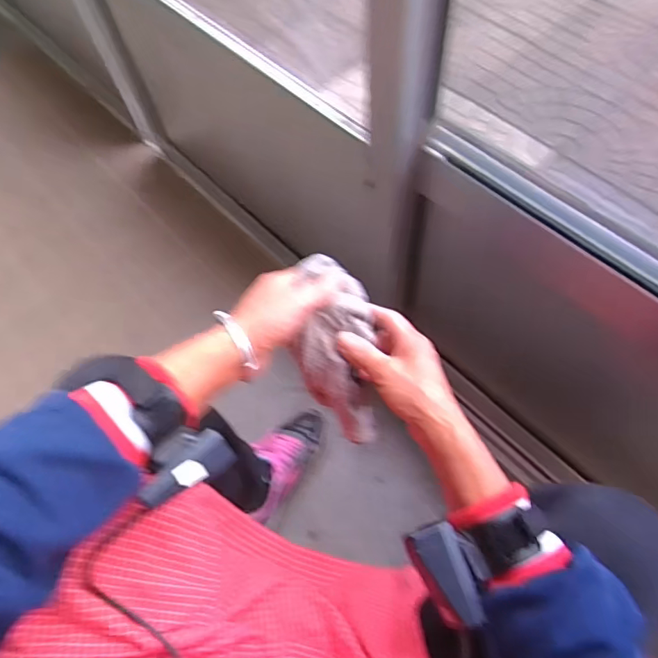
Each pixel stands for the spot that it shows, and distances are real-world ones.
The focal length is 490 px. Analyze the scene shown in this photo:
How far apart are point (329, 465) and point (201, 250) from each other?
0.529 m

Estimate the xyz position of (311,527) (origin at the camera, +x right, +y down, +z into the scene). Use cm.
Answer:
(-2.9, 33.1, 80.3)

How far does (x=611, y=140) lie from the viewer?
60.54 inches

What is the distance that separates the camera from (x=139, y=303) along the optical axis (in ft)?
3.339

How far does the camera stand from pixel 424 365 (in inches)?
15.83

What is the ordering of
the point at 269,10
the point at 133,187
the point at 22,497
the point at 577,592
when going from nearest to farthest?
the point at 22,497 < the point at 577,592 < the point at 133,187 < the point at 269,10

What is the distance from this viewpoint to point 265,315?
1.283 ft

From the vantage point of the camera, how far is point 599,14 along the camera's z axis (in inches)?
72.52

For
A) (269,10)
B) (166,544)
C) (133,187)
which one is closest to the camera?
(166,544)

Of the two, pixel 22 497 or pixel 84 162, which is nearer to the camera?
pixel 22 497

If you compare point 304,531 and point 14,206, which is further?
point 14,206

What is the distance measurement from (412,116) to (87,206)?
948 mm

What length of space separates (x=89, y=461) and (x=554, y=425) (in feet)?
2.729

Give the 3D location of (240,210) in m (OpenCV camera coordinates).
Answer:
(-0.193, -0.257, 1.073)

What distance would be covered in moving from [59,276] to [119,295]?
0.158m

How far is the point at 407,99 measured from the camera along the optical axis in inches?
18.05

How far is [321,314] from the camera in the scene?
42.8 centimetres

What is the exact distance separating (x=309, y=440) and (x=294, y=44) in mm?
2101

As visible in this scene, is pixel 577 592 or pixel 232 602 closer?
pixel 577 592

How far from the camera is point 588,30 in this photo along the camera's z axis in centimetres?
187.9

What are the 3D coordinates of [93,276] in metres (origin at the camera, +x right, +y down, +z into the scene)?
(-0.511, -0.113, 1.072)

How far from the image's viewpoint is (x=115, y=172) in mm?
1213

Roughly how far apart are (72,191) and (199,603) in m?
1.081
